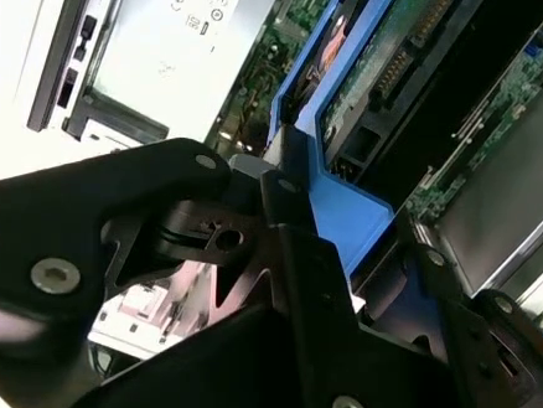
When you look at this photo, can you tell me which of the two, the spot at column 174, row 339 or the spot at column 200, row 145, is positioned farther away from the camera that took it? Answer: spot at column 174, row 339
How far back from the lens is the spot at column 243, row 388? (Unit: centimetres) Answer: 6.9
I want to know how far the spot at column 233, row 124 is from the camera. (Unit: centimetres) Answer: 43.9
How far off is the spot at column 465, row 182 from whoever took this picture? (Unit: centimetres) Answer: 48.7
Determine the distance from the spot at column 243, row 388 to the spot at column 465, row 182. (Unit: centimetres) Answer: 46.5
